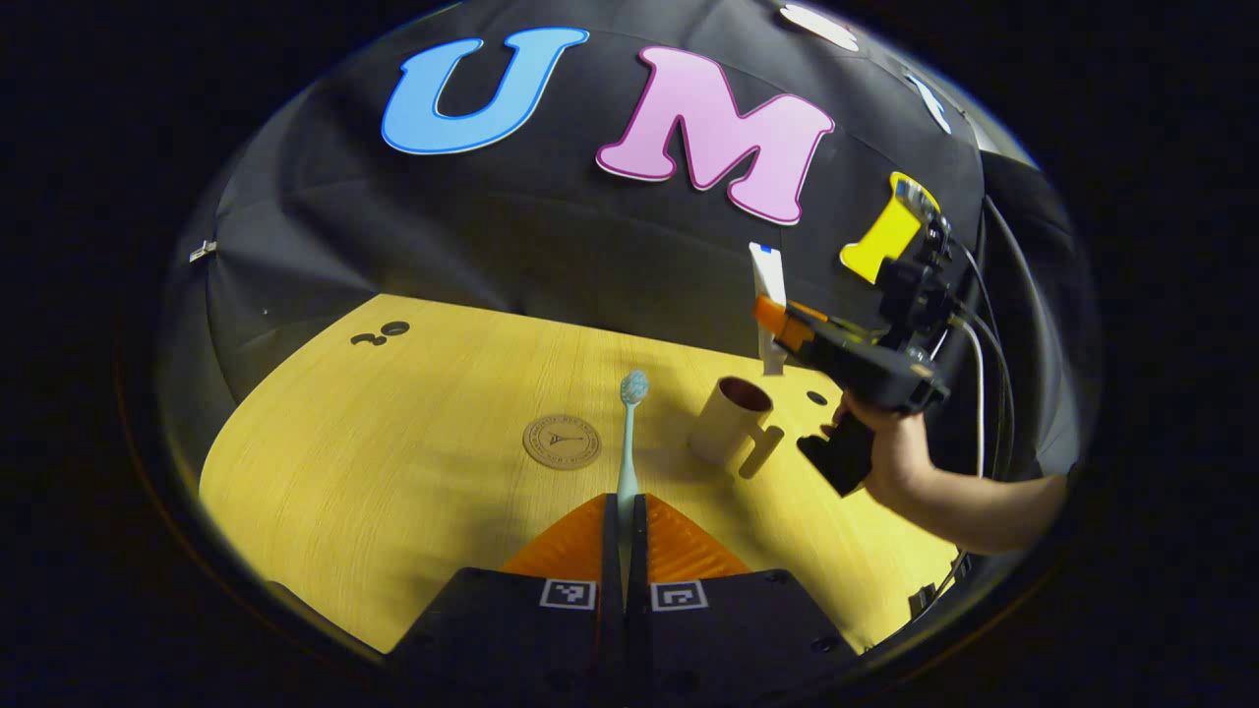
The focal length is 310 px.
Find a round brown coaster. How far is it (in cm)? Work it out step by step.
Location: (562, 442)
Opposite edges: (522, 442), (601, 442)
Size in pixels = 601 − 522 = 79 px
Real size ≈ 8.7 cm
Depth = focal length × real size ÷ size in pixels = 310 × 8.7 ÷ 79 = 34.1 cm
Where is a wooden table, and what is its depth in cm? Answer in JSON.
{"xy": [393, 452], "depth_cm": 24.2}
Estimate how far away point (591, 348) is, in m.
0.528
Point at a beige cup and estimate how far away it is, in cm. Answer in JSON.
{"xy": [730, 421], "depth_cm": 31.6}
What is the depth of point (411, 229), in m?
0.403
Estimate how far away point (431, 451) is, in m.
0.263
